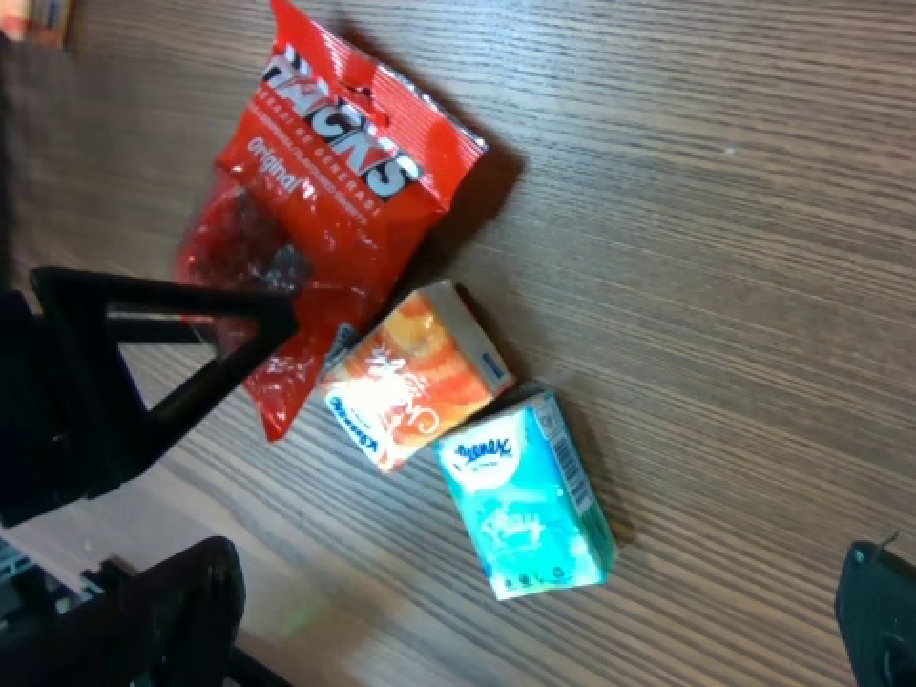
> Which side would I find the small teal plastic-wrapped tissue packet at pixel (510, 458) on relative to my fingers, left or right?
Left, as far as I can tell.
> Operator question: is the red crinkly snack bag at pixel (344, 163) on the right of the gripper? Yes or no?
no
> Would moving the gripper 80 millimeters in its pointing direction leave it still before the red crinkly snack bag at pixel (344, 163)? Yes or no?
yes
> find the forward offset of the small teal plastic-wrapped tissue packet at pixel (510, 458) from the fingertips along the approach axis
12.5 centimeters.
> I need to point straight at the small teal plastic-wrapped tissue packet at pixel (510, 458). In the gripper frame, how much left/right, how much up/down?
Move the gripper 1.2 centimeters to the left and 6.7 centimeters down.
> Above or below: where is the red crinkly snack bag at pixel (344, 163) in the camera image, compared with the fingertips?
In the camera image, the red crinkly snack bag at pixel (344, 163) is above the fingertips.
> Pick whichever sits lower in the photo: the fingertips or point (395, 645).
In the photo, point (395, 645) appears lower than the fingertips.
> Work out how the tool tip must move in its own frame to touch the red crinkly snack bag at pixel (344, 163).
The TCP reaches the red crinkly snack bag at pixel (344, 163) after a tool-frame translation of 7.8 centimeters to the left, 3.5 centimeters up and 17.7 centimeters forward.
